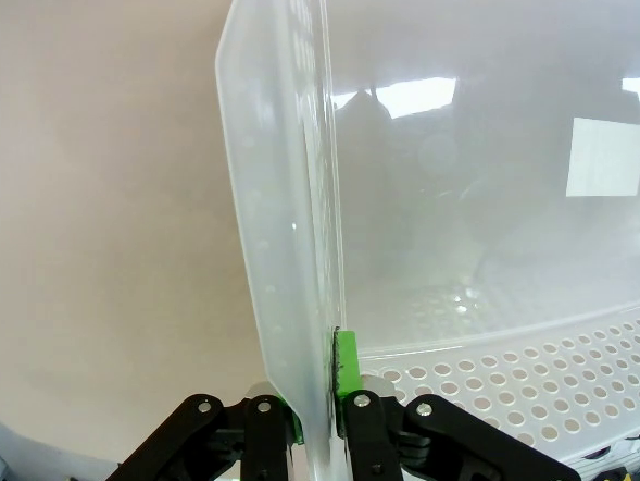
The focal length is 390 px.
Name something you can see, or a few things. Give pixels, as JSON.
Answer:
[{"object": "thin side wall", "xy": [283, 245]}]

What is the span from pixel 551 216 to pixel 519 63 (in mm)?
82

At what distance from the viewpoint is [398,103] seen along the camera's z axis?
0.155 metres

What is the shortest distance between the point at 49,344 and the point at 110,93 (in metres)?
0.197

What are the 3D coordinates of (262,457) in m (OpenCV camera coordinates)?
(-0.013, 0.050, 0.081)

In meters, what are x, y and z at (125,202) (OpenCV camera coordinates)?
(-0.098, -0.019, 0.181)

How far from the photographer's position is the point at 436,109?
0.512 ft

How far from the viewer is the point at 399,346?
8.32 inches

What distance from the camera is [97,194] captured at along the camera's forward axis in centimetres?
18.0

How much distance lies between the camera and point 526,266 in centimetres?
19.3

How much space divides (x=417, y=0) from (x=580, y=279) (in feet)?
0.608

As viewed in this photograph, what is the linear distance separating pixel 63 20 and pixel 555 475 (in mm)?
244

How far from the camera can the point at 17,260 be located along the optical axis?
204 millimetres

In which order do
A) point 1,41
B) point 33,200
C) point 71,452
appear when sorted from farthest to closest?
point 71,452 → point 33,200 → point 1,41

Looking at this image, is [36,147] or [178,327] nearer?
[36,147]

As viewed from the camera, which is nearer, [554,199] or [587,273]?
[554,199]

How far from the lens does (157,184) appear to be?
176mm

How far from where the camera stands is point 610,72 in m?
0.145
